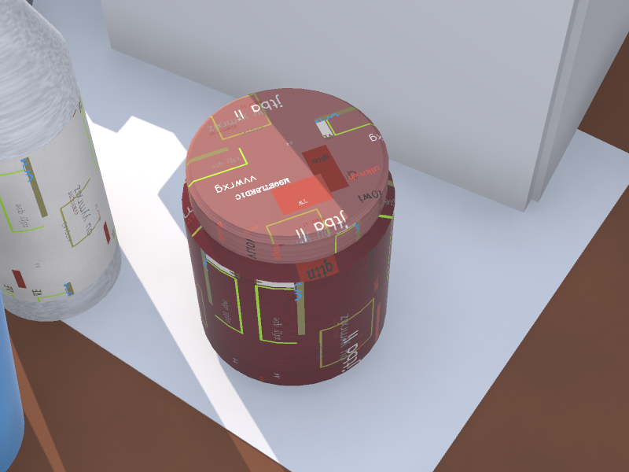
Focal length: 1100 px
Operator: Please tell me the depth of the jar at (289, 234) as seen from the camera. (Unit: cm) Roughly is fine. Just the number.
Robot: 36
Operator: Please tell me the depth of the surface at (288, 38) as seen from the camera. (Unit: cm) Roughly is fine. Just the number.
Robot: 48
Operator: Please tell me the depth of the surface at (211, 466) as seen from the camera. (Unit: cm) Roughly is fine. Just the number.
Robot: 42
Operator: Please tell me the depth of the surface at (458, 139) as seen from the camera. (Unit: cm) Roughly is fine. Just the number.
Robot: 47
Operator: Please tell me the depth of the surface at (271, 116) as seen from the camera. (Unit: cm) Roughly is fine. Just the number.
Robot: 39
